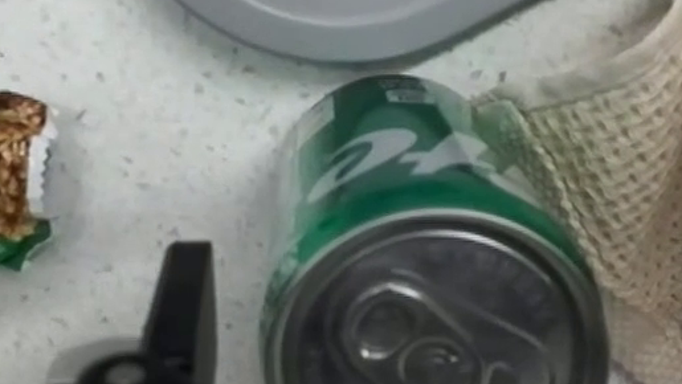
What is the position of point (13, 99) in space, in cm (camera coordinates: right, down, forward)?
(-8.0, -2.3, 23.2)

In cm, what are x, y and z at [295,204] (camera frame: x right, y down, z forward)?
(-0.8, 0.2, 17.7)

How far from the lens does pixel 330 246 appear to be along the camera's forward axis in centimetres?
14.7

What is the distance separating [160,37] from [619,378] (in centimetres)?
15.6

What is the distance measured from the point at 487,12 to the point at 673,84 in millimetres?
44

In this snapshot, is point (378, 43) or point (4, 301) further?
point (4, 301)

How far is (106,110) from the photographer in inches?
9.57

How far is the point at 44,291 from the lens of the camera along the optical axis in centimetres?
25.7

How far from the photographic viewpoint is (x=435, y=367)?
152mm

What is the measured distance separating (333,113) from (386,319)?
0.258 ft

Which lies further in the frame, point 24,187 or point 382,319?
point 24,187

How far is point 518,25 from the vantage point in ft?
0.80

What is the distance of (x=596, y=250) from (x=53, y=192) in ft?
0.46

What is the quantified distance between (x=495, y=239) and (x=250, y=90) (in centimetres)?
11.1

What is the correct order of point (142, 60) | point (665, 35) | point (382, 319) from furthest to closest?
1. point (142, 60)
2. point (665, 35)
3. point (382, 319)

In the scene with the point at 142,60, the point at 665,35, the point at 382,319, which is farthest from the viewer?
the point at 142,60

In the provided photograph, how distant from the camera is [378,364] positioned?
0.15 meters

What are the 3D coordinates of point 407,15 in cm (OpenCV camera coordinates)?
(1.5, -4.1, 22.3)

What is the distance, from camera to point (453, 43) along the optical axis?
24.3 cm

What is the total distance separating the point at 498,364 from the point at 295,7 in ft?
0.35

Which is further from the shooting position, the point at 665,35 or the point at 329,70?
the point at 329,70

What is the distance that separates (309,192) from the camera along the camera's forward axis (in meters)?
0.17

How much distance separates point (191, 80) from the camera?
0.794 ft
